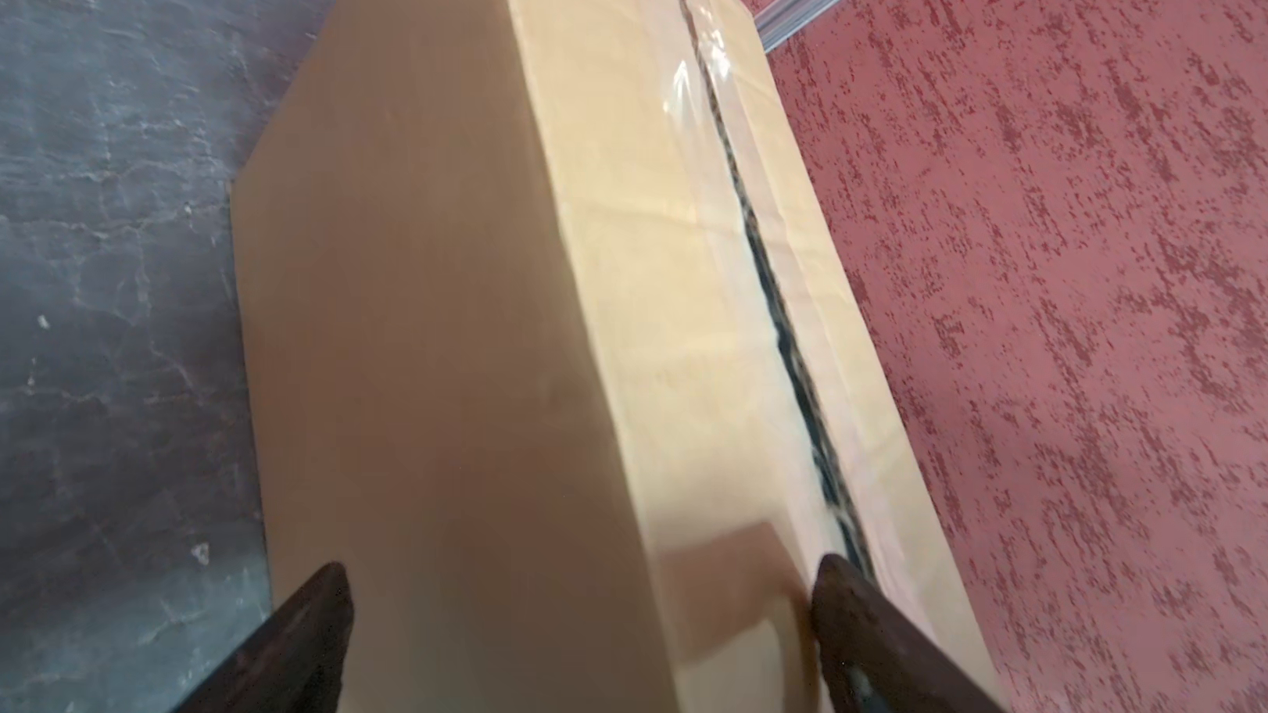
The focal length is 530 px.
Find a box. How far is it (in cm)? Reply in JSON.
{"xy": [578, 429], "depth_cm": 8.5}
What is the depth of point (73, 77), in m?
0.183
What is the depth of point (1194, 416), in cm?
43.3
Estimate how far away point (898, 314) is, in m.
0.587
